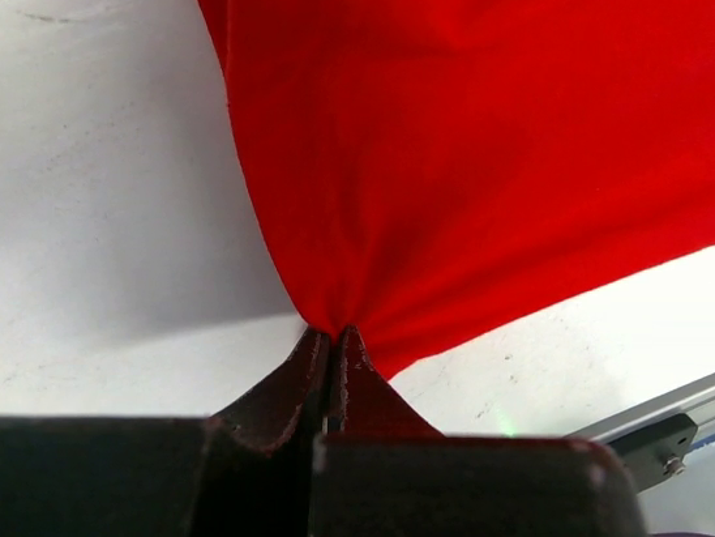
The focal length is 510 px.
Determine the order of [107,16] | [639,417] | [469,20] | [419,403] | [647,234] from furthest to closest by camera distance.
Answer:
[639,417] → [419,403] → [647,234] → [469,20] → [107,16]

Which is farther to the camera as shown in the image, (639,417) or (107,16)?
(639,417)

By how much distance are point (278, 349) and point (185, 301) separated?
0.036m

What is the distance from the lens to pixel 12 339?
0.133 m

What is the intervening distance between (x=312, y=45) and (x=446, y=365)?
0.131 metres

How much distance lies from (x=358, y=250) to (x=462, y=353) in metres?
0.074

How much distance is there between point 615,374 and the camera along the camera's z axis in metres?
0.247

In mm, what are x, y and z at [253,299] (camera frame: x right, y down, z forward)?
(-30, 9, 150)

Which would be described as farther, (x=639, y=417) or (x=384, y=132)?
(x=639, y=417)

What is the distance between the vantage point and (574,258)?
0.599ft

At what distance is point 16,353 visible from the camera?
0.446ft

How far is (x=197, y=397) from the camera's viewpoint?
168 mm

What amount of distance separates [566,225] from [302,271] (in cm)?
9.0

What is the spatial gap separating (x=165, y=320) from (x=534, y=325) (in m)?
0.137

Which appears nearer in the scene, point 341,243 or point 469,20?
point 469,20

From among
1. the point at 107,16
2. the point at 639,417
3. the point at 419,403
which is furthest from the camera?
the point at 639,417

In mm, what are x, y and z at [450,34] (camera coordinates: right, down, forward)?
(22, -55, 120)

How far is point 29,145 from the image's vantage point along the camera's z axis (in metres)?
0.106

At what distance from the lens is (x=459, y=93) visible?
13.1 centimetres

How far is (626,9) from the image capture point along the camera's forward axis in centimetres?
13.1

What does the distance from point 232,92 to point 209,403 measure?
0.105 meters

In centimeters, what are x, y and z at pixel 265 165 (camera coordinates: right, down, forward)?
(-2.3, -2.5, 12.5)

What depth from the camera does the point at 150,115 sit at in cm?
11.0
